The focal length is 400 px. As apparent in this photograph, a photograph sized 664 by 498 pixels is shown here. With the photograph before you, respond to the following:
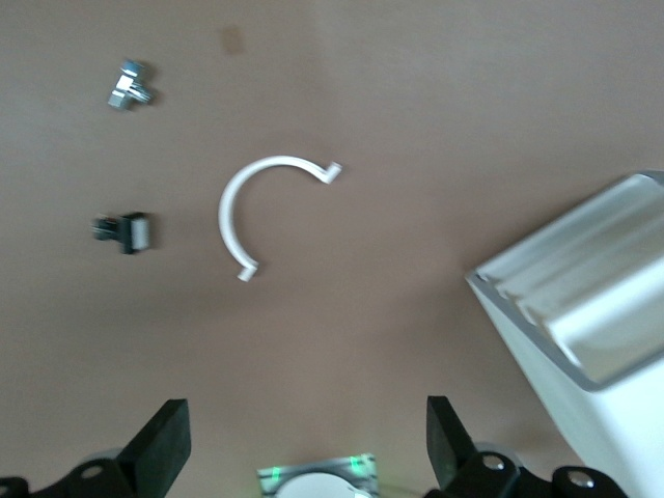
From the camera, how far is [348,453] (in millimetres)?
665

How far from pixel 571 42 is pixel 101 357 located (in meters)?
0.769

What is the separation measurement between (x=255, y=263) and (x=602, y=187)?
19.35 inches

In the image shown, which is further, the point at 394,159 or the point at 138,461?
the point at 394,159

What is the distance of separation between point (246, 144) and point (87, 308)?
0.326 meters

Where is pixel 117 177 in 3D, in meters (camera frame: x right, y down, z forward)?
(-0.280, -0.097, 0.514)

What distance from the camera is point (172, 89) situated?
48.7 cm

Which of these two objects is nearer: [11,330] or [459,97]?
[459,97]

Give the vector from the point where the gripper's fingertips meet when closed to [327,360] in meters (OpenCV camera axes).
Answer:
(-0.002, 0.100, 0.446)

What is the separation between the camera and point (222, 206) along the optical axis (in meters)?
0.520

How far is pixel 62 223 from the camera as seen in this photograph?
1.729ft

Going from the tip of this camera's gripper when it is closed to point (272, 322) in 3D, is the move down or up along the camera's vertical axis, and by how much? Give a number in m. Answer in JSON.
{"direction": "down", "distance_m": 0.038}

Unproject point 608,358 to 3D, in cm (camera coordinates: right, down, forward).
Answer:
(22.7, 8.7, 33.1)

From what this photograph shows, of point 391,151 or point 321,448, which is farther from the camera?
point 321,448

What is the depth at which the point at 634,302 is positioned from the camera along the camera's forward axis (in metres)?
0.363

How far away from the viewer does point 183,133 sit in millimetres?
503

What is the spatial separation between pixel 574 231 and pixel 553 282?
157 mm

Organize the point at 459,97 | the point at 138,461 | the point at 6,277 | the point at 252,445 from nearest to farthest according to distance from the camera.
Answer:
the point at 138,461 < the point at 459,97 < the point at 6,277 < the point at 252,445

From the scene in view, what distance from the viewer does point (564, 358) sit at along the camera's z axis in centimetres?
35.2

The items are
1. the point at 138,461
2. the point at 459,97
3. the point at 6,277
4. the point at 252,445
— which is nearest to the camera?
the point at 138,461

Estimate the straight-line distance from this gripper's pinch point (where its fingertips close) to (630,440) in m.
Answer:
0.302

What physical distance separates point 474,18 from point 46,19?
1.643 ft

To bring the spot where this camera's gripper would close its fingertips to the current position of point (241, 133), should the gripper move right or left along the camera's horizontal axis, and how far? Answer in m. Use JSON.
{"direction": "left", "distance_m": 0.109}

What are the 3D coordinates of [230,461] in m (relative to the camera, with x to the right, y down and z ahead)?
(-0.171, 0.341, 0.655)

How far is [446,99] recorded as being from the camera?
50.9 cm

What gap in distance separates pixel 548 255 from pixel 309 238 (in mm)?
307

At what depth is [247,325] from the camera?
0.586m
